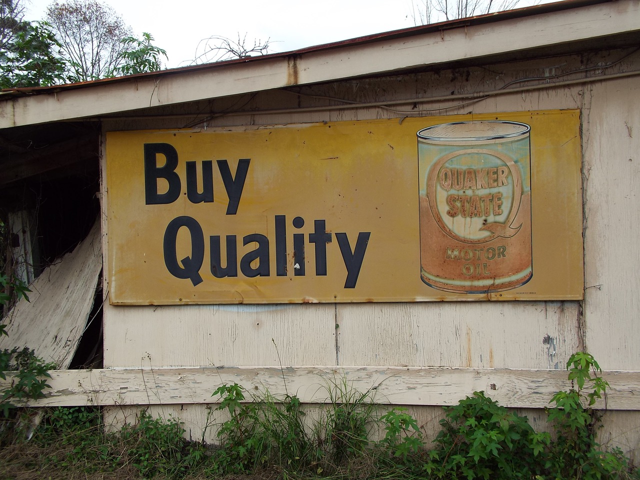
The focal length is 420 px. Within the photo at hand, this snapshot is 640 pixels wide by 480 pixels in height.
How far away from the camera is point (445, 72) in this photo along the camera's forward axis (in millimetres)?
3246

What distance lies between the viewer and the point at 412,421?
2.96m

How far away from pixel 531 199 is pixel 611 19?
4.07ft

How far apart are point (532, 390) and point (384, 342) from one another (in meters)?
1.12

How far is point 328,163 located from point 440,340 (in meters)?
1.63

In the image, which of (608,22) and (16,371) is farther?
(16,371)

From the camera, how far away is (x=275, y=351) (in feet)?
11.0

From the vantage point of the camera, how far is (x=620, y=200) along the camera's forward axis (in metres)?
3.09

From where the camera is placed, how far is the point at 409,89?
3289 millimetres

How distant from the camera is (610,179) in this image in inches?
122

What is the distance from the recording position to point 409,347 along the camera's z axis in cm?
324

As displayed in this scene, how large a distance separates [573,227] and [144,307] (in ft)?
11.1

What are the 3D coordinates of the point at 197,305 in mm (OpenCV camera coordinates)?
(-990, 529, 3385)

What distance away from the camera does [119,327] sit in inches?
135

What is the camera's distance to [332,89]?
11.0 ft

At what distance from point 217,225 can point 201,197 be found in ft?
0.88

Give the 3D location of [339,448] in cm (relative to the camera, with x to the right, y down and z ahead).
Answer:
(14, 156, 312)

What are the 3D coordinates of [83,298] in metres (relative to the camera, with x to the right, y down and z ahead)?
(-2.16, 0.53, 3.81)

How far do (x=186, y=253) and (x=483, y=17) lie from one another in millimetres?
2744
